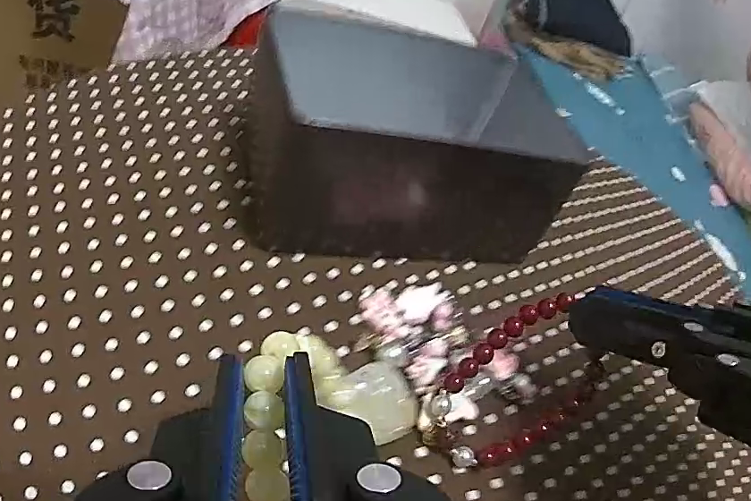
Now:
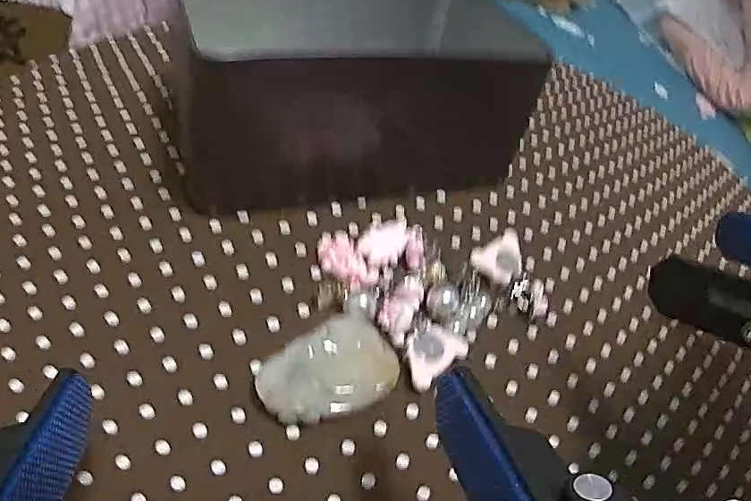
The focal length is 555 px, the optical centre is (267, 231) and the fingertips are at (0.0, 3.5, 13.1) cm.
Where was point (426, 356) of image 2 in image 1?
[437, 410]
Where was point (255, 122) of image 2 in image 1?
[326, 179]
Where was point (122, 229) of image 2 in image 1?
[190, 251]
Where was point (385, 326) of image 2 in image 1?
[410, 376]
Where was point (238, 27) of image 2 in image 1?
[326, 92]
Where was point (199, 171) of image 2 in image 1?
[270, 214]
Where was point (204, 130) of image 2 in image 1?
[283, 180]
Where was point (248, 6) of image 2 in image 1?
[335, 70]
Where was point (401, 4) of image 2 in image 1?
[465, 90]
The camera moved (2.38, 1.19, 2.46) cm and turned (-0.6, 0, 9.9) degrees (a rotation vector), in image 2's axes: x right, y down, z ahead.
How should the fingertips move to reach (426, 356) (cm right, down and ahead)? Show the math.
Match in image 1: (437, 410)
Lens distortion: too large to triangulate
Depth ≈ 16.5 cm
Right of the camera ≈ 4.9 cm
Down from the camera ≈ 3.9 cm
From the fingertips = (right, down, depth) - fingertips = (4.9, 3.9, 16.5) - (0.0, 3.5, 13.1) = (4.9, 0.4, 3.4) cm
Between the fingers? no
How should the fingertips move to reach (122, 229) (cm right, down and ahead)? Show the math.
Match in image 1: (190, 251)
Lens distortion: small
With the camera's turn undone = (190, 251) rotated by (0.6, 0, -9.9) degrees = (194, 258)
Shift in x = 194 - 122 = 72 px
Pixels from centre = 194 - 267 = -73 px
Depth = (focal length × move right - pixels from centre × move ahead) / shift = (555 × 2.38 - (-73) × 2.46) / 72 = (1320.9 - (-179.58)) / 72 = 1500.48 / 72 = 20.8 cm
Right of the camera ≈ -5.6 cm
Down from the camera ≈ -0.1 cm
From the fingertips = (right, down, depth) - fingertips = (-5.6, -0.1, 20.8) - (0.0, 3.5, 13.1) = (-5.6, -3.6, 7.7) cm
Between the fingers? no
